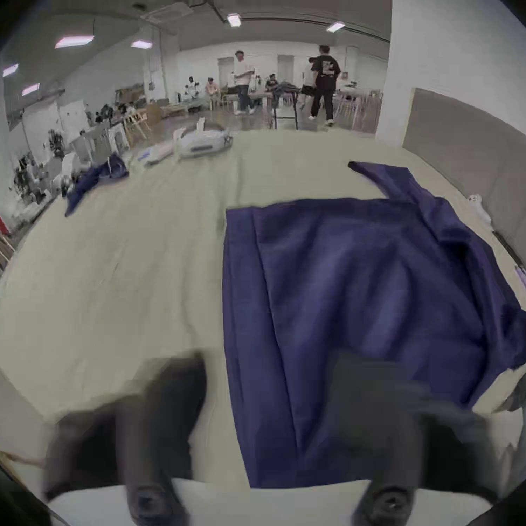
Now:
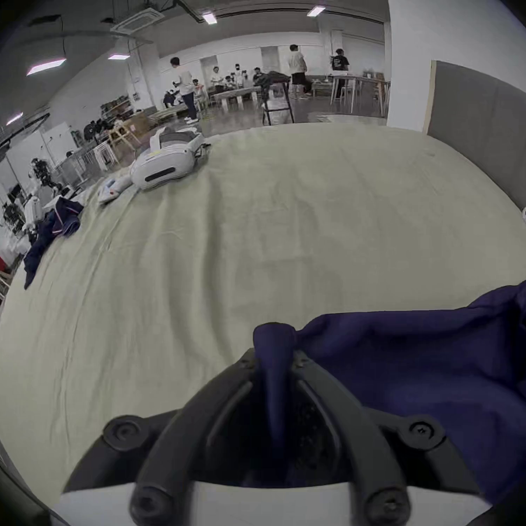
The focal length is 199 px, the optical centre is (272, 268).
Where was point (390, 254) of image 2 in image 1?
[332, 194]
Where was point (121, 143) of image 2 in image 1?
[134, 129]
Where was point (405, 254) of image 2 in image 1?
[341, 195]
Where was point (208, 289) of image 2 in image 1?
[237, 197]
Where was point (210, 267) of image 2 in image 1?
[238, 190]
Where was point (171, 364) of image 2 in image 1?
[215, 221]
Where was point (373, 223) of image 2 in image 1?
[327, 183]
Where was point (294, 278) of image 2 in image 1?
[280, 196]
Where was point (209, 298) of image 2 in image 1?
[238, 199]
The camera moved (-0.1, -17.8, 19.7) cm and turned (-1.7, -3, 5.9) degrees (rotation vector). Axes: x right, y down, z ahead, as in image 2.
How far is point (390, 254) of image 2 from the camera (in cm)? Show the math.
In image 1: (332, 194)
Lens distortion: too large to triangulate
Estimated depth ≈ 20.8 cm
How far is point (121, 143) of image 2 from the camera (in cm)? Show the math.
In image 1: (134, 129)
Lens distortion: too large to triangulate
Estimated depth ≈ 282.3 cm
